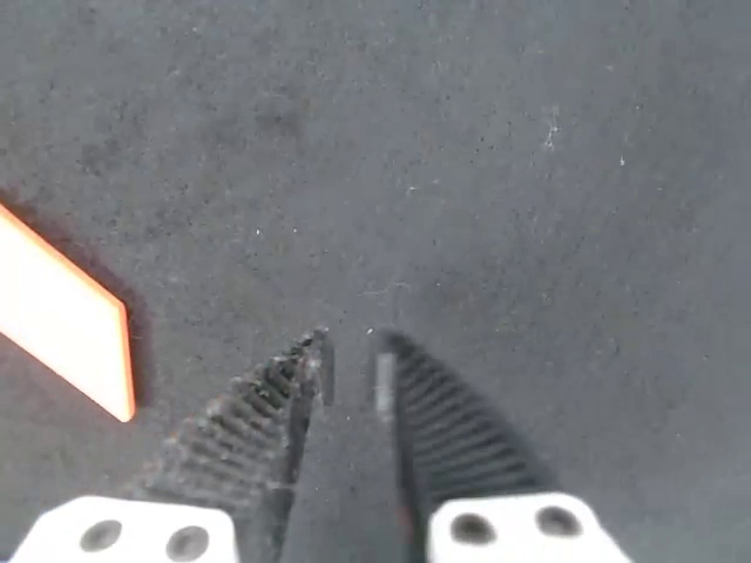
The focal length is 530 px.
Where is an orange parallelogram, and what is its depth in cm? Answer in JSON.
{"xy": [59, 313], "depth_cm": 14.9}
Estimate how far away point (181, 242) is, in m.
0.161
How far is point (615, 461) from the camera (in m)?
0.211
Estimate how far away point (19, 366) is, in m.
0.159
